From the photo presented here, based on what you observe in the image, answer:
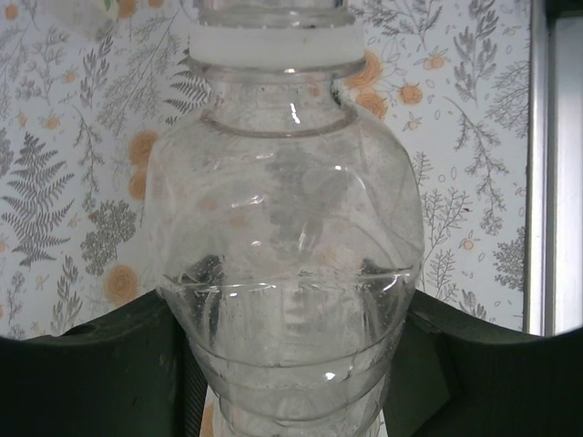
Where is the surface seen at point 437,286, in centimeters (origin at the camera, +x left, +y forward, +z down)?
(-13.0, 30.9, 5.8)

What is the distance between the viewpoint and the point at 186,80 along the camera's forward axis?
0.383 metres

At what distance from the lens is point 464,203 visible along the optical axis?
12.27 inches

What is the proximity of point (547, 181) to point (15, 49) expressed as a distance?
60.3 cm

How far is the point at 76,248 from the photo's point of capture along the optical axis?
0.388m

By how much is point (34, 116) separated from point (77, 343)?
47.2 centimetres

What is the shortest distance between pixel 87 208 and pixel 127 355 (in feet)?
1.230

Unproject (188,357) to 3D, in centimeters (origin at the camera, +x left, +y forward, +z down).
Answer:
(3.0, 10.8, 4.2)

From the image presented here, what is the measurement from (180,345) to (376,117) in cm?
29.2

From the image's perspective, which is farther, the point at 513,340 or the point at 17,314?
the point at 17,314

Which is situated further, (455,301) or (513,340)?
(455,301)

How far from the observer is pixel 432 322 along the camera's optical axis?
80mm

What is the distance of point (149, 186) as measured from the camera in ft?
1.240

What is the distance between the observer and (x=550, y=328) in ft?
0.956

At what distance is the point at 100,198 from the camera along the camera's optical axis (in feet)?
1.277

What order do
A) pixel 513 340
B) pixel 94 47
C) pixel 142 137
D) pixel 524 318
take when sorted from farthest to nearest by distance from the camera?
pixel 94 47
pixel 142 137
pixel 524 318
pixel 513 340

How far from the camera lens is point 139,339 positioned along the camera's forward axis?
7.5 cm
